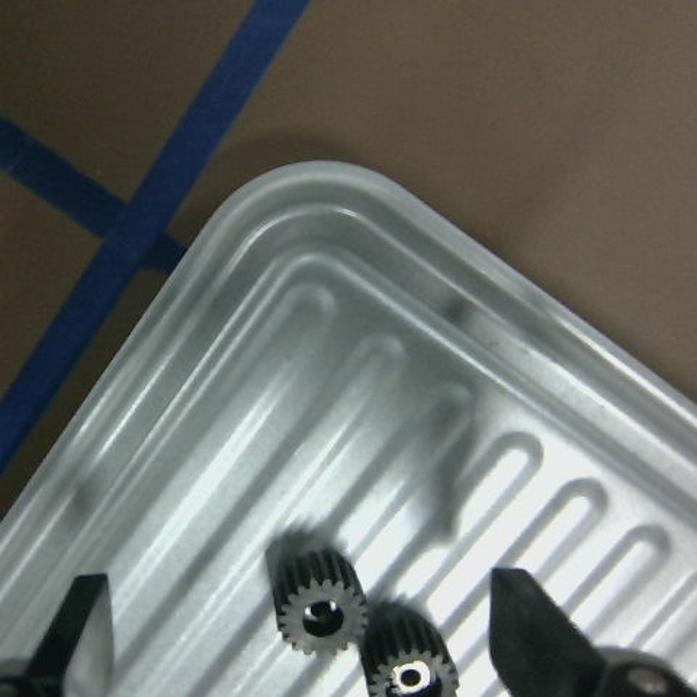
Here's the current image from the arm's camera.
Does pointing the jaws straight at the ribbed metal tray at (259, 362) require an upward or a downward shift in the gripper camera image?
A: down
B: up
B: up
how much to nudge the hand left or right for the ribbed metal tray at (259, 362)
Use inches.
left 0.4 in
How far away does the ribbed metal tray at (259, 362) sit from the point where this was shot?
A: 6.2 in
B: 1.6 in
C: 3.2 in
A: 6.2 in
